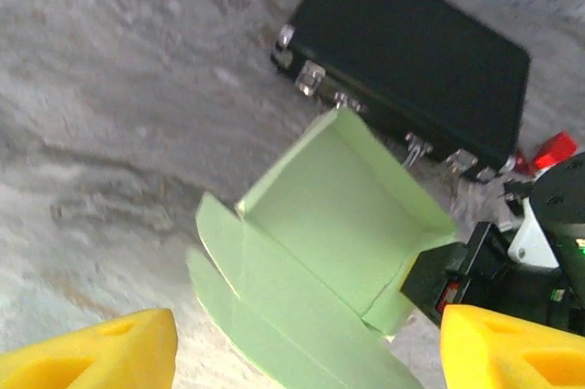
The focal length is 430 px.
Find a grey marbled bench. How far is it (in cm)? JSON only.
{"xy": [78, 93], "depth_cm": 42.1}
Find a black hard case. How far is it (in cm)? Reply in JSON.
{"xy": [416, 50], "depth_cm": 49.9}
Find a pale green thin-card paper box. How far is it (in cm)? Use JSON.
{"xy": [328, 214], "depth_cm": 33.9}
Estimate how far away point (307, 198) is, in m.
0.330
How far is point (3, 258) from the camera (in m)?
0.344
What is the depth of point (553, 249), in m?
0.189
